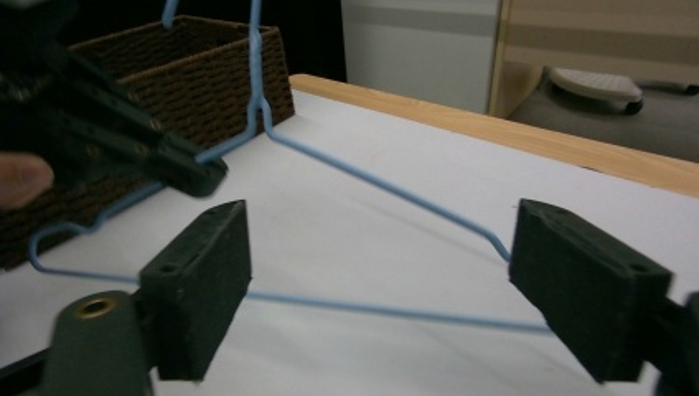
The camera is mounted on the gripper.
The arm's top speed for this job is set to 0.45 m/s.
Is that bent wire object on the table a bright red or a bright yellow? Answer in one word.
Blue

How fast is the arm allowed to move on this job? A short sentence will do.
The arm may move at up to 0.45 m/s.

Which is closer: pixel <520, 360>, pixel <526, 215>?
Should be pixel <526, 215>.

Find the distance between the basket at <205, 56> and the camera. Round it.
Maybe 16 inches.

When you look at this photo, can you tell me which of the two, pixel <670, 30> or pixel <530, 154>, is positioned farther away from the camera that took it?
Pixel <670, 30>, by depth.

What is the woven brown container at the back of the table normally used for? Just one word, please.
Storage

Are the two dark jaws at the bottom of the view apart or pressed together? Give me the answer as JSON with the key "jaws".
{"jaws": "apart"}

